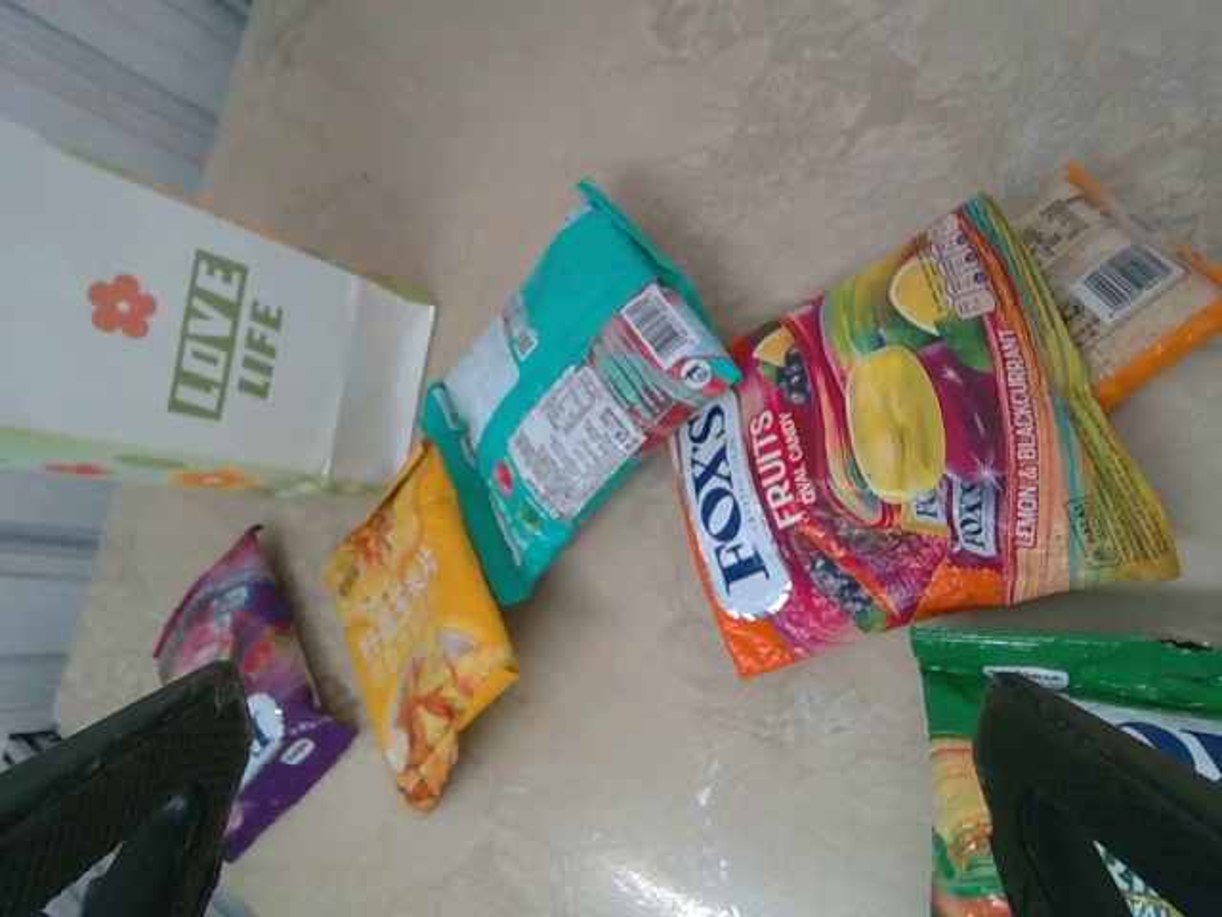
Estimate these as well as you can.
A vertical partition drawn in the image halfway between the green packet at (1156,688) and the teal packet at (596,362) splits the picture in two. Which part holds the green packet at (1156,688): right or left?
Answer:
right
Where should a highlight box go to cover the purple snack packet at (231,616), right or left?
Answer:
left
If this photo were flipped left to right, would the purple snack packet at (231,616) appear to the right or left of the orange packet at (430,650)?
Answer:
right
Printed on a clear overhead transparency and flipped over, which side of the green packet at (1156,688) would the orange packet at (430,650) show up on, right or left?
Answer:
right
